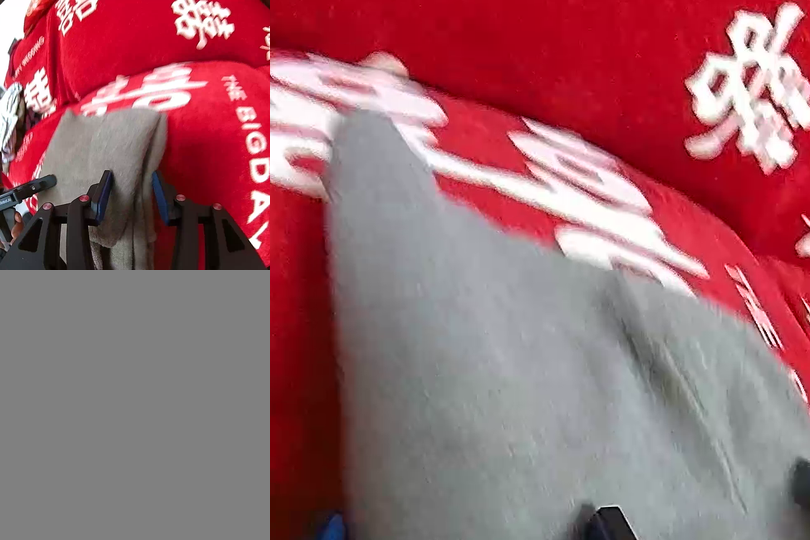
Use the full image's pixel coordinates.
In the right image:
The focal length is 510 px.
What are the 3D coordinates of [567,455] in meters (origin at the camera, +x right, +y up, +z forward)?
(0.008, -0.050, 0.134)

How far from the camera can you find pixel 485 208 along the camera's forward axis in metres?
0.295

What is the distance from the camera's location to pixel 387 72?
1.303 ft

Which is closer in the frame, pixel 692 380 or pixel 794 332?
pixel 692 380

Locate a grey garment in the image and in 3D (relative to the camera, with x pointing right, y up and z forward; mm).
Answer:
(504,359), at (-10, -26, 146)

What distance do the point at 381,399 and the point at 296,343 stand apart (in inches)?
2.52

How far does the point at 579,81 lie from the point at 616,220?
0.139 metres

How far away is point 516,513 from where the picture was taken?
11.1 centimetres

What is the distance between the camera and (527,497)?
11.6 centimetres

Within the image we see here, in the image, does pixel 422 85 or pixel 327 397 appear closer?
pixel 327 397

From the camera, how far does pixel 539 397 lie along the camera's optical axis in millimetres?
146

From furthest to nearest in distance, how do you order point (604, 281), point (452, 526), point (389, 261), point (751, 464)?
point (604, 281), point (751, 464), point (389, 261), point (452, 526)

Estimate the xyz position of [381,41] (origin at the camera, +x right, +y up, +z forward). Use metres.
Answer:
(-0.118, 0.190, 0.373)

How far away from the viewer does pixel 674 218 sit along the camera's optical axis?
0.482m

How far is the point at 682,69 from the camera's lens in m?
0.445

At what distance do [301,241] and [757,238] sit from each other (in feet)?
1.988

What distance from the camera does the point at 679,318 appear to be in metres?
0.226

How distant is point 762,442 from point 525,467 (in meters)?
0.124
